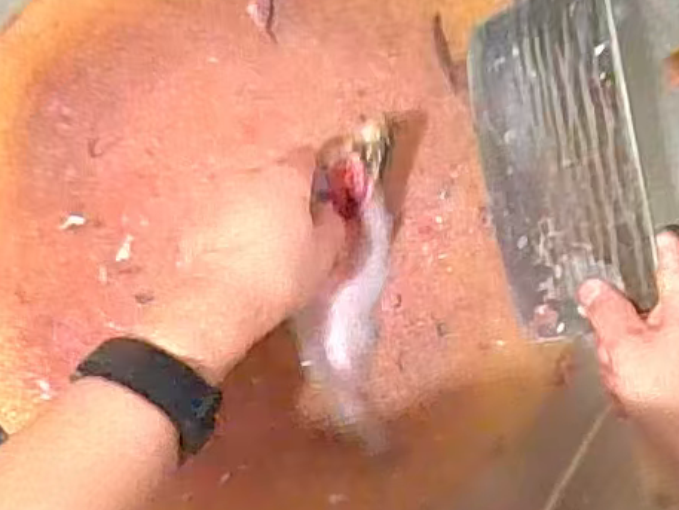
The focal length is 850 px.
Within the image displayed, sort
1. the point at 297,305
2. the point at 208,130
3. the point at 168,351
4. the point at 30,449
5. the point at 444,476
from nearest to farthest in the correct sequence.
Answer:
the point at 30,449 → the point at 168,351 → the point at 297,305 → the point at 444,476 → the point at 208,130

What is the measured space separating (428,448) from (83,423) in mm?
236

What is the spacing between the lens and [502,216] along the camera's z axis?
1.685 feet

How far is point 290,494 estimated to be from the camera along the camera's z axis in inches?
19.94

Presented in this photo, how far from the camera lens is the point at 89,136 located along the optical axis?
0.558 meters

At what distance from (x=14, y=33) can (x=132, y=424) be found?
1.060 ft

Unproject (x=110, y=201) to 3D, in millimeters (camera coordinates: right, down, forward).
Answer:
(-147, -33, 552)

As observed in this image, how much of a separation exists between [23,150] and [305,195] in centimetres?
21.0

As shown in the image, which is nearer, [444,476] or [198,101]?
[444,476]

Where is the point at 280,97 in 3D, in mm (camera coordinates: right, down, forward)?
(-38, -100, 562)

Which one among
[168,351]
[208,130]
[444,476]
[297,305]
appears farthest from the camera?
[208,130]

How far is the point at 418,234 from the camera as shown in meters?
0.540

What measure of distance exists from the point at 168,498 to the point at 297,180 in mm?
206

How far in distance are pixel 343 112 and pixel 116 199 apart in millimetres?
157

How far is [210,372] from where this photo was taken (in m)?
0.381

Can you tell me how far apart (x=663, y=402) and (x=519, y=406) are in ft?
0.412

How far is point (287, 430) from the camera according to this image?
51.4cm

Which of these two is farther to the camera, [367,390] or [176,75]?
[176,75]

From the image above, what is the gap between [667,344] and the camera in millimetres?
405

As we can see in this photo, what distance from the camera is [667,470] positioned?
435 millimetres

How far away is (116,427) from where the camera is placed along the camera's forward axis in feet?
1.147

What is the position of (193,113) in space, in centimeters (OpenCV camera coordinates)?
(-9.4, -8.9, 56.2)
